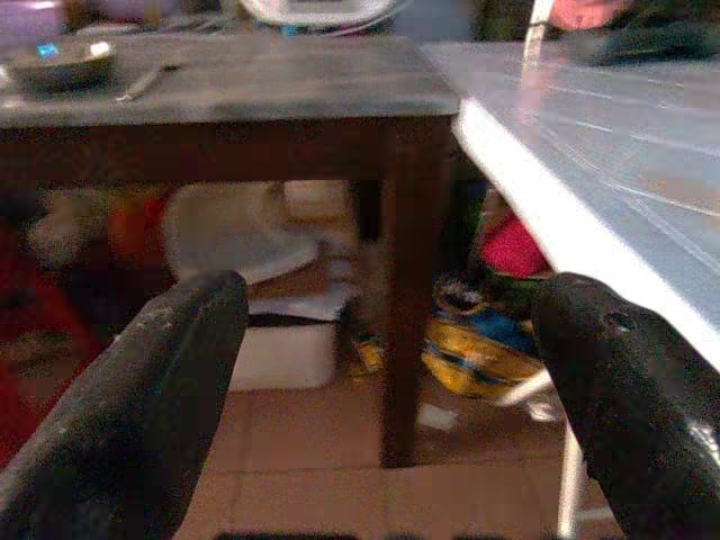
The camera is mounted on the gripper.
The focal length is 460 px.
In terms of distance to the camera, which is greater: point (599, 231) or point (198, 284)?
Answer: Point (599, 231)
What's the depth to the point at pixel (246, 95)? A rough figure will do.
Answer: Roughly 0.43 meters
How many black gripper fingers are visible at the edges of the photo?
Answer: Two
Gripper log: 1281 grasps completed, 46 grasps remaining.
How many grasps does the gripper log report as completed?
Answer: The gripper log reports 1281 grasps completed.
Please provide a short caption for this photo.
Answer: Cluttered space beneath a table
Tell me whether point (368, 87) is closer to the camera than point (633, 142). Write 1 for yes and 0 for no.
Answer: 0
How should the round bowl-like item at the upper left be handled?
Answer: It should be gripped gently by the rim and kept level in case it holds anything.
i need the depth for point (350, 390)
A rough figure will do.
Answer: Roughly 1.00 meters
